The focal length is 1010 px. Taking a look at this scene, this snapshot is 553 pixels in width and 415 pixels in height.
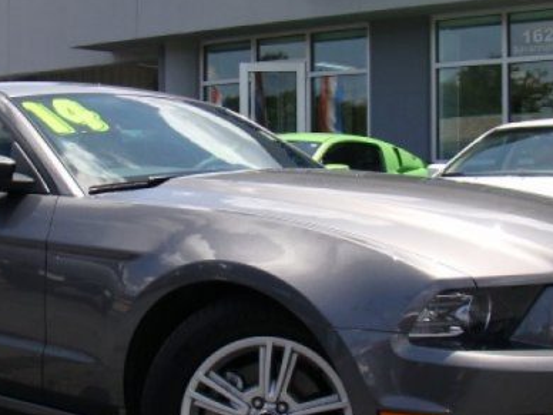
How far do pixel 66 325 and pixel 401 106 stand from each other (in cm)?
1109

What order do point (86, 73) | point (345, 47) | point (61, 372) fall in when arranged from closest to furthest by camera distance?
point (61, 372)
point (345, 47)
point (86, 73)

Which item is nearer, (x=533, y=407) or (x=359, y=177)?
(x=533, y=407)

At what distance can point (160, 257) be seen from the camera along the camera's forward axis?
3215mm

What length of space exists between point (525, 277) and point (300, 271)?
0.64 meters

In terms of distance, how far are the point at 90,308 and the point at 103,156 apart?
73cm

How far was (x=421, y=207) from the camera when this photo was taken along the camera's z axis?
3.30 metres

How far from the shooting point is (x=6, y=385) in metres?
3.63

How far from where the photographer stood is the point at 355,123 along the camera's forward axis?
48.4ft

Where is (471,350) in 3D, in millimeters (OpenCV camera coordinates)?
(532, 391, 2795)

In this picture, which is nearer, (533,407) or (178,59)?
(533,407)

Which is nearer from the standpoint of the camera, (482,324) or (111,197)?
(482,324)

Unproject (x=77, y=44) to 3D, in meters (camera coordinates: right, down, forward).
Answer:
(-3.43, -2.81, 17.22)

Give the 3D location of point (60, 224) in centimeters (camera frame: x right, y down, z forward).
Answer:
(-76, 6, 349)

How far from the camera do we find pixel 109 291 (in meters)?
3.30

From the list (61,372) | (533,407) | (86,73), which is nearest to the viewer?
(533,407)

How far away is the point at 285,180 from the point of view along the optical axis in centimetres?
373

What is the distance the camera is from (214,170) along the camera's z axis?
3.97 metres

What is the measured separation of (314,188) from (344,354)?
2.80 feet

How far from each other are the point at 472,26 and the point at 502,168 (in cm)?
596

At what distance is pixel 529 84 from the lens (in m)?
13.1

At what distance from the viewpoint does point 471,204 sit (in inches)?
135

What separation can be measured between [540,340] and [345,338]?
0.54 meters
